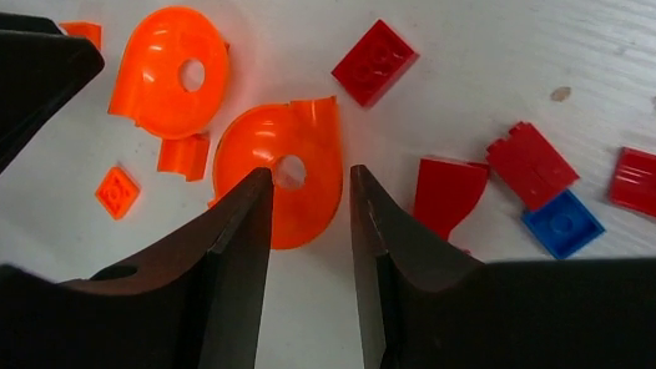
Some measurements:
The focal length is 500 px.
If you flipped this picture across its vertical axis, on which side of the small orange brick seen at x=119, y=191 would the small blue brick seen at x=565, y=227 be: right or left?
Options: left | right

left

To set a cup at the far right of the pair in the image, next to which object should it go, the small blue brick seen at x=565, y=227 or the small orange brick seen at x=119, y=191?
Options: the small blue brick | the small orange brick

the small blue brick

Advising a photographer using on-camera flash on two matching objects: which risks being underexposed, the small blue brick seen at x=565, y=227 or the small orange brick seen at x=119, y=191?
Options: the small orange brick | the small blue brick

the small orange brick

